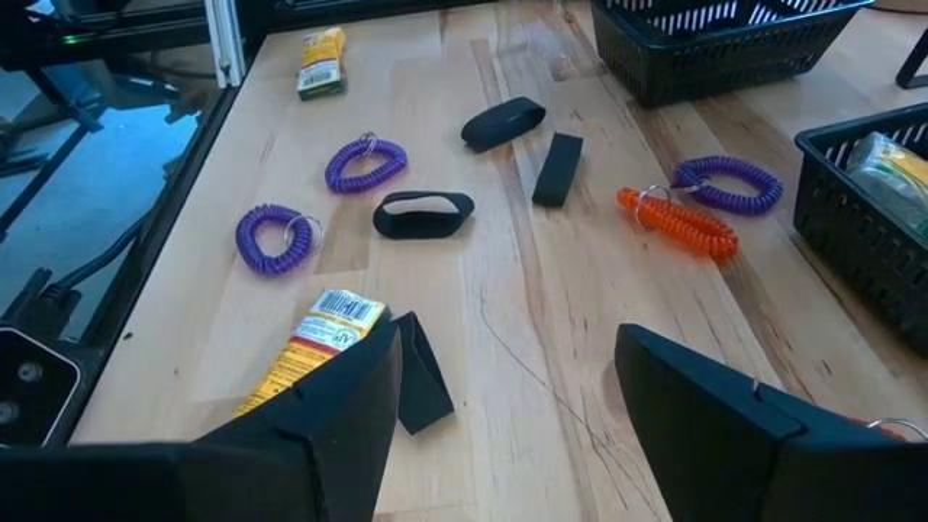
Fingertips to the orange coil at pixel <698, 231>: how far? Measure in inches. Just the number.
6.9
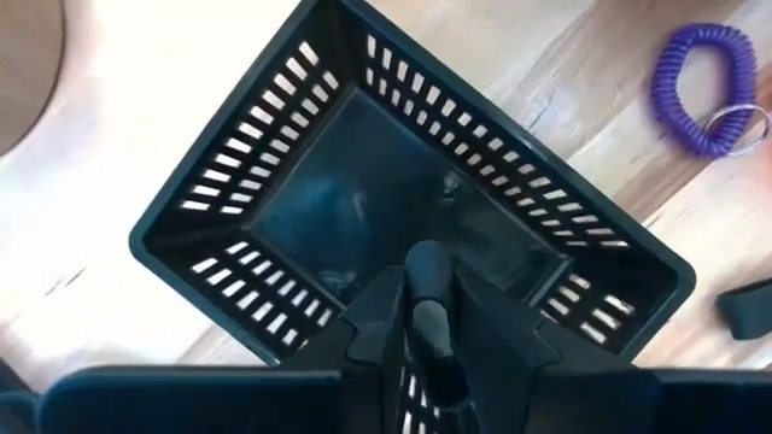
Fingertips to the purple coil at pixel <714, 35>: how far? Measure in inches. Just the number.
6.6
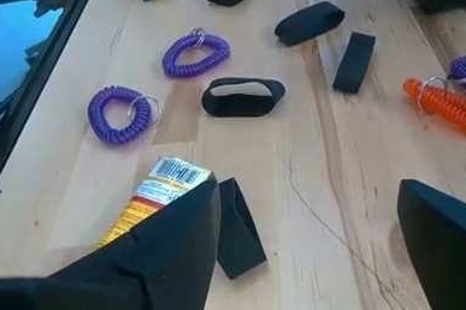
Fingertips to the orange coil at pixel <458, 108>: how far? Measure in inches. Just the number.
6.9
